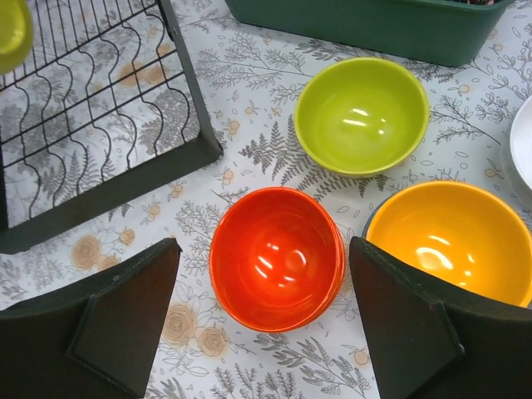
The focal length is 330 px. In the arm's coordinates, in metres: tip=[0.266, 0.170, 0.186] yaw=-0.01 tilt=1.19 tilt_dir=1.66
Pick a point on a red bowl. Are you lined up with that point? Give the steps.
Red bowl: pixel (278, 257)
Spot straight below the gripper: (306, 273)
Offset right in the picture ≈ -0.025 m
Offset up in the picture ≈ 0.015 m
Picture right, in the arm's axes = (cos(yaw), sin(yaw)) = (cos(-0.01), sin(-0.01)) = (1.000, -0.010)
Picture up, in the arm's axes = (-sin(yaw), cos(yaw)) = (0.010, 1.000)
Move = offset right × picture right + offset up × picture up = -0.025 × (1.000, -0.010) + 0.015 × (0.010, 1.000) = (-0.025, 0.015) m
Target = tip + move = (0.266, 0.170) + (-0.025, 0.015) = (0.241, 0.185) m
Length of the move = √((-0.025)² + 0.015²) = 0.029 m
Lined up (within 0.02 m)? 0.029 ≥ 0.02, so no
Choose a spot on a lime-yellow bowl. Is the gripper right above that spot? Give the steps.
Lime-yellow bowl: pixel (361, 116)
Spot straight below the gripper: (306, 273)
Offset right in the picture ≈ 0.058 m
Offset up in the picture ≈ 0.144 m
Picture right, in the arm's axes = (cos(yaw), sin(yaw)) = (cos(-0.01), sin(-0.01)) = (1.000, -0.010)
Picture up, in the arm's axes = (-sin(yaw), cos(yaw)) = (0.010, 1.000)
Move = offset right × picture right + offset up × picture up = 0.058 × (1.000, -0.010) + 0.144 × (0.010, 1.000) = (0.059, 0.143) m
Target = tip + move = (0.266, 0.170) + (0.059, 0.143) = (0.325, 0.313) m
Length of the move = √(0.059² + 0.143²) = 0.155 m
Lined up (within 0.02 m)? 0.155 ≥ 0.02, so no
